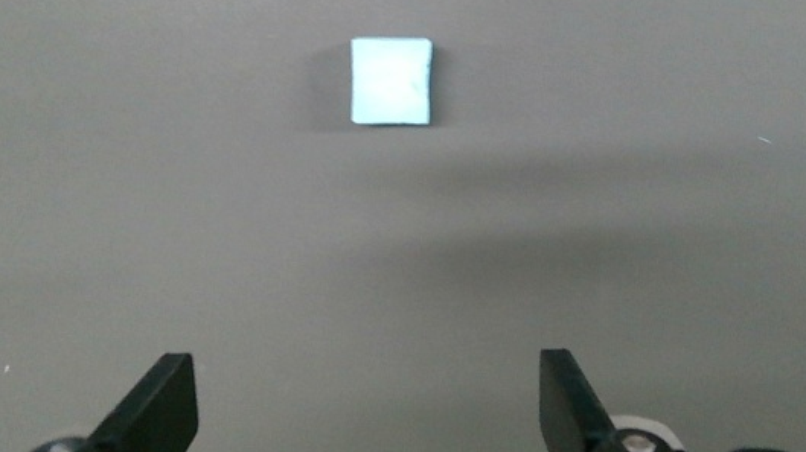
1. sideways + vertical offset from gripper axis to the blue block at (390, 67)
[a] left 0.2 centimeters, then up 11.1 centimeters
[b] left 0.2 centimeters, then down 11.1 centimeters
[a] left 0.2 centimeters, then up 11.1 centimeters
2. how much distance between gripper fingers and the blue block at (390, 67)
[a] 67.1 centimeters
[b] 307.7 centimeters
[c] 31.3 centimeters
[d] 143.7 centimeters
[c] 31.3 centimeters
